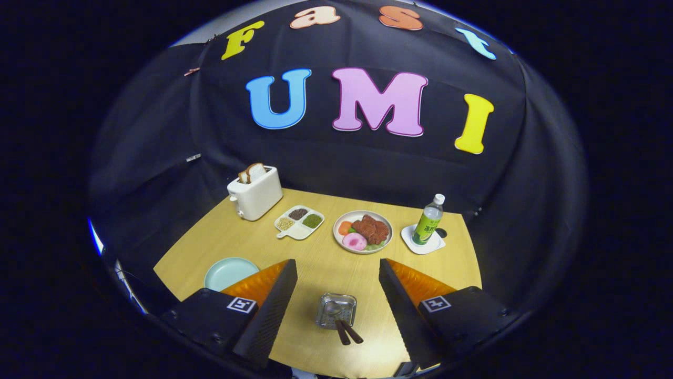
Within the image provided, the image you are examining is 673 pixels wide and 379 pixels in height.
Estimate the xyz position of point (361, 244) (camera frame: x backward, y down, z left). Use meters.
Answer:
(-0.520, 0.173, -0.062)

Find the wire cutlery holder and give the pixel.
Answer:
(336,309)

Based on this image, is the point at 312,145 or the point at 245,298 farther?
the point at 312,145

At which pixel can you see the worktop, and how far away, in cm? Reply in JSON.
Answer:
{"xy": [315, 252], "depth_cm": 50.9}

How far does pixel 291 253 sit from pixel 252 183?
336 mm

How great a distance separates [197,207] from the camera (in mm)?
821

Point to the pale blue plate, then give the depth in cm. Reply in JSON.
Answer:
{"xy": [226, 272], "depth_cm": 39.7}

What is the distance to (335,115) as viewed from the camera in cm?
61.7

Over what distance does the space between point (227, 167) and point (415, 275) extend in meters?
1.110

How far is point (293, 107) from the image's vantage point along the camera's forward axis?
2.032 feet

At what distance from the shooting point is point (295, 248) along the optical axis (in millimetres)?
526

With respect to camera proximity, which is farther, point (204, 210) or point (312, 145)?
point (204, 210)

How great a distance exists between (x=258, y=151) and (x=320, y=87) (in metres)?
0.477

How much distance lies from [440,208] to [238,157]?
39.14 inches

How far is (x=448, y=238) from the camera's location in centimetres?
52.1

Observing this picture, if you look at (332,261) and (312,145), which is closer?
(332,261)

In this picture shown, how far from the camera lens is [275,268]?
0.393ft

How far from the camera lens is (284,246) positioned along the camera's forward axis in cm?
53.1

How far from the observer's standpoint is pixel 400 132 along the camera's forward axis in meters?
0.612

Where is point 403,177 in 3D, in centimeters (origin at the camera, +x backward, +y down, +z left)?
(-73.1, -9.6, -27.3)
